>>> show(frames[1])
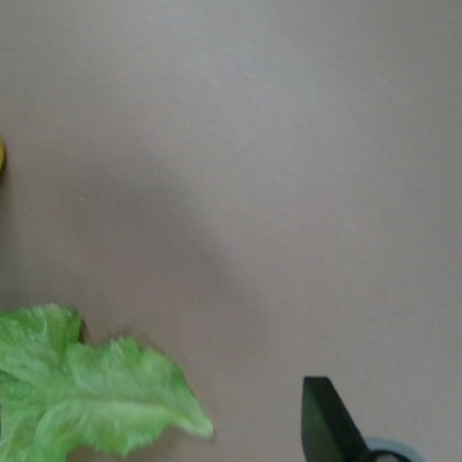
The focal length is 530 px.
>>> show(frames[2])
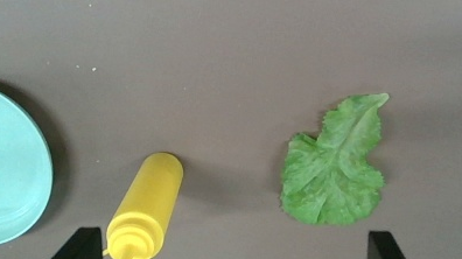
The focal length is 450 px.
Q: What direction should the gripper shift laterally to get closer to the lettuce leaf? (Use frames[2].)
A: Right.
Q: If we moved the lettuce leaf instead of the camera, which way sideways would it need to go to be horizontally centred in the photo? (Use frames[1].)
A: Right.
